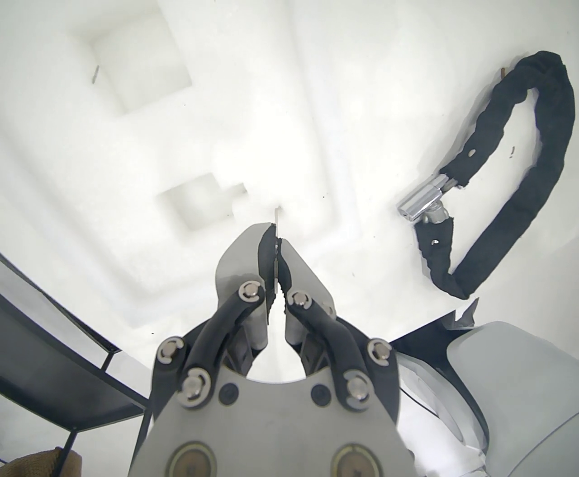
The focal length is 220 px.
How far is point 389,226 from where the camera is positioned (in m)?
0.220

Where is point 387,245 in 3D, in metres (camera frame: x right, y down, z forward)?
(0.118, 0.003, 0.230)

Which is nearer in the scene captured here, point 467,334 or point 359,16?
point 359,16

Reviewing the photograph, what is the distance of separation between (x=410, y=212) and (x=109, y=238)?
24.7 cm

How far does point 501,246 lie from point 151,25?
370 mm

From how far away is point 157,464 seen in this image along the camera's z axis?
0.044m

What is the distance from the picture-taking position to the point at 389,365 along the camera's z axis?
68 millimetres

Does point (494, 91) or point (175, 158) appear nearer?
point (175, 158)

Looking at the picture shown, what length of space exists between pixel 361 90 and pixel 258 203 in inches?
4.66

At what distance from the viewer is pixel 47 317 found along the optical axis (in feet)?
3.021

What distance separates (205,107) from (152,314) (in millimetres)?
152

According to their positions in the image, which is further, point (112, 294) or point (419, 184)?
point (419, 184)

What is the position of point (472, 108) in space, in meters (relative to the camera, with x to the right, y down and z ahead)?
(0.173, -0.119, 0.177)

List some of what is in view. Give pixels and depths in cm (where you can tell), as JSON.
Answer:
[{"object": "cylinder", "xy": [417, 204], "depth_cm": 20.0}, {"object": "white foam tray", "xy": [135, 113], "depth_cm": 11.7}, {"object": "thin metal key", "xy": [276, 219]}]

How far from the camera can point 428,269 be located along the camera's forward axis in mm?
255

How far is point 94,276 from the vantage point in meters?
0.143

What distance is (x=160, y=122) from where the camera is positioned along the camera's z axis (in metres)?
0.121

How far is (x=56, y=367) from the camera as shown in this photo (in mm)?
519
